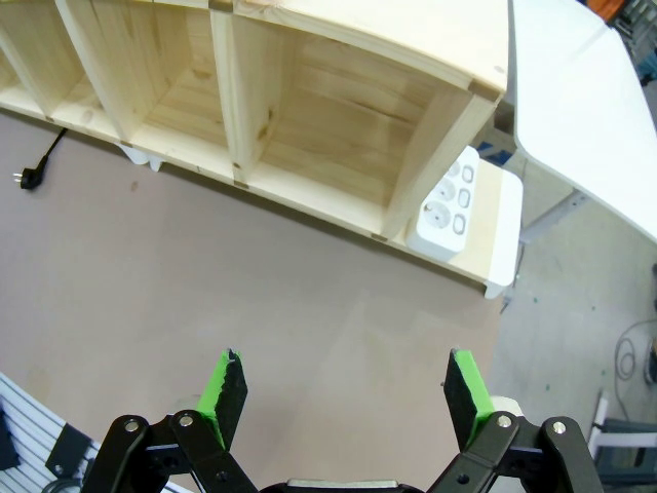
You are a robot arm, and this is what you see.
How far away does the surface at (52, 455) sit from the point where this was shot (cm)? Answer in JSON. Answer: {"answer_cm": 35.6}
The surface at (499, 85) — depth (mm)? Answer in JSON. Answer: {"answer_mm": 209}
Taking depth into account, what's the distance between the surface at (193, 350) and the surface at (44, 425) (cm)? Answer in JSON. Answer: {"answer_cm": 26.4}
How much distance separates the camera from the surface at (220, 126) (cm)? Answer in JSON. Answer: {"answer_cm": 47.6}
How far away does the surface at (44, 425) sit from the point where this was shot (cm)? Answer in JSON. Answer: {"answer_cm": 36.7}
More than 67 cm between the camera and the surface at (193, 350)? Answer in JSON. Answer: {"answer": false}
